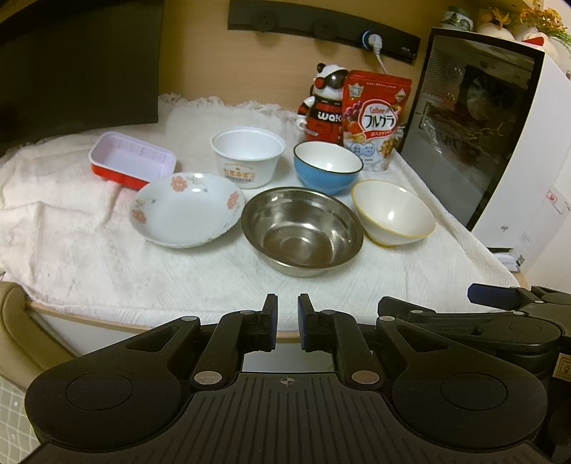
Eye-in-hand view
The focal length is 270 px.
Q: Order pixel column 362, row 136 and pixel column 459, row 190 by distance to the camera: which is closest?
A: pixel column 459, row 190
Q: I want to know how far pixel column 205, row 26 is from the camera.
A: roughly 19.1 inches
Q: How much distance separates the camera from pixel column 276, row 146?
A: roughly 20.8 inches
